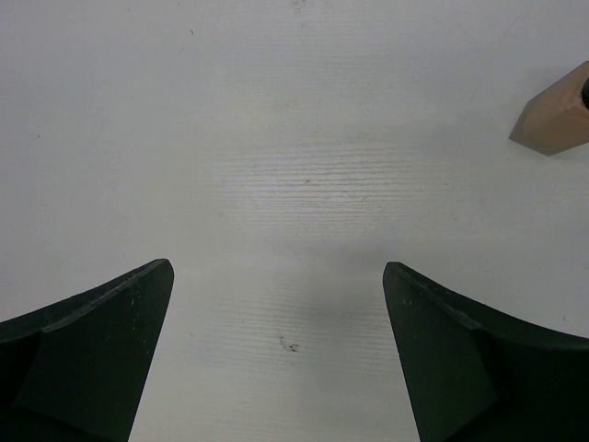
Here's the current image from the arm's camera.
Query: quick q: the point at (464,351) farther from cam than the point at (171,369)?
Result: no
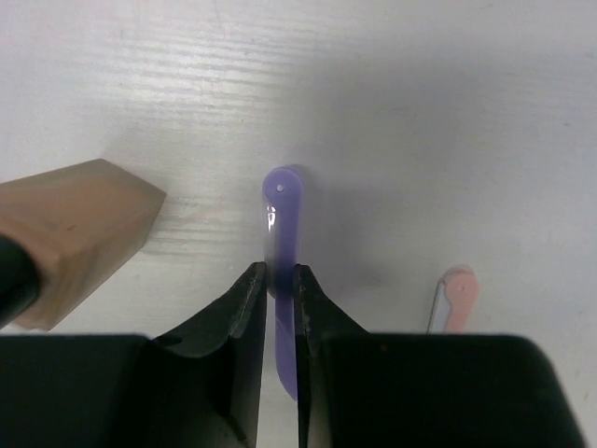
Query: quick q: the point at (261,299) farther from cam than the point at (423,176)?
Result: no
